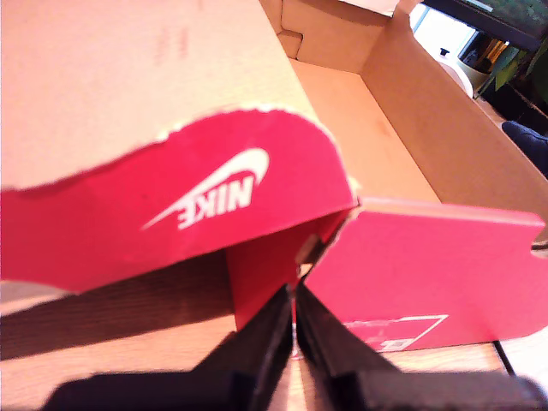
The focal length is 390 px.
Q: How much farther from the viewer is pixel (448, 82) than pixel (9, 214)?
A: 283mm
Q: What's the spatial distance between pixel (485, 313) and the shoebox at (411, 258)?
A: 107mm
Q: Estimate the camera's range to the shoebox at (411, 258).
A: 139mm
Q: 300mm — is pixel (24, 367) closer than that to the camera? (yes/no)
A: yes
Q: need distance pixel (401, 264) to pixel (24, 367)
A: 153mm
